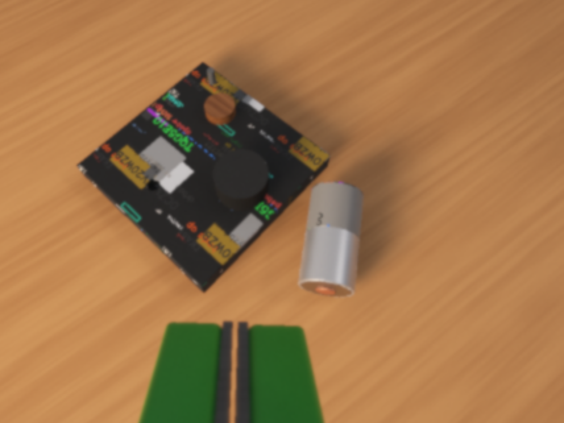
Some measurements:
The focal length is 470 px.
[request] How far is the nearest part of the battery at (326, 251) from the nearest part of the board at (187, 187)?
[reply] 0.6 cm.
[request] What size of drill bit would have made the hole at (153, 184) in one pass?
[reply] 0.7 cm.
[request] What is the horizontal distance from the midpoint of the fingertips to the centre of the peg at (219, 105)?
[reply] 14.1 cm.
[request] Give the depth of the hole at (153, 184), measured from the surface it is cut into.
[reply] 0.7 cm.
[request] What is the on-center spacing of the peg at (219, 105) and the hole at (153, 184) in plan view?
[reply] 5.7 cm.
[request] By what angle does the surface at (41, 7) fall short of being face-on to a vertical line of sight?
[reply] 0°.
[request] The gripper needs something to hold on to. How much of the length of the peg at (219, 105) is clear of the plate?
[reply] 0.7 cm.
